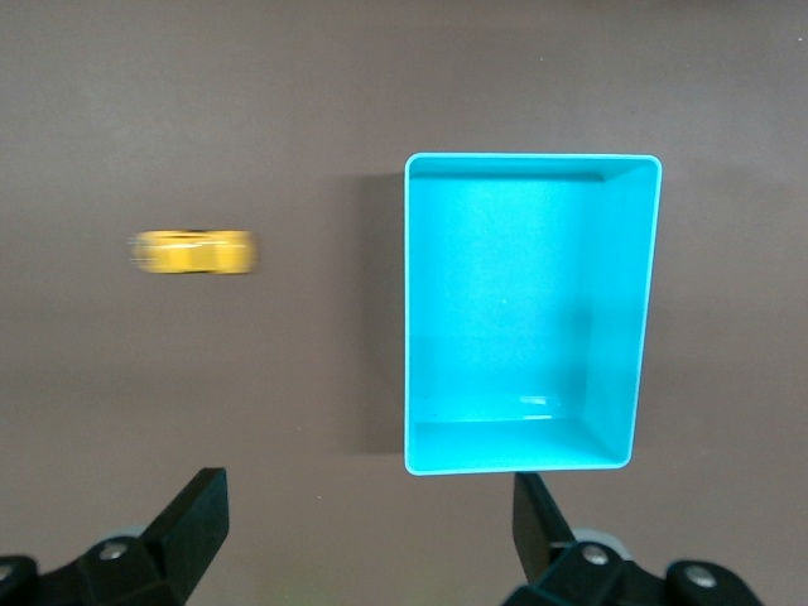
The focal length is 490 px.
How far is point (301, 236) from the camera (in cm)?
55.1
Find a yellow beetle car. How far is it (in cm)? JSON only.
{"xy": [178, 251], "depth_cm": 54.6}
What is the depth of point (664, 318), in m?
0.595
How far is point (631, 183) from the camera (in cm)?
50.1
